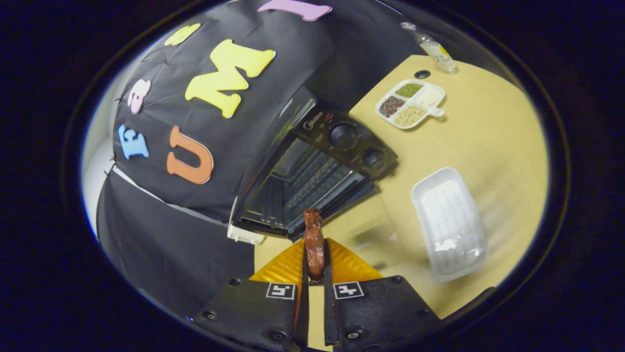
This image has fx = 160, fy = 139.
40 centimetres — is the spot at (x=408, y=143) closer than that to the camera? Yes.
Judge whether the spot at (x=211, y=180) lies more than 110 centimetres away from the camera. No.
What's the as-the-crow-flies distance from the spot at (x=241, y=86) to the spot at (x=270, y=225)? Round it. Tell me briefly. It's about 58 centimetres.
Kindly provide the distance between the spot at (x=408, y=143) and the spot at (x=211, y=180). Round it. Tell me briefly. About 83 centimetres.
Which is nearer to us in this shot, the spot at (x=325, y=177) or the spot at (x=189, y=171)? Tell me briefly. It looks like the spot at (x=325, y=177) is nearer.
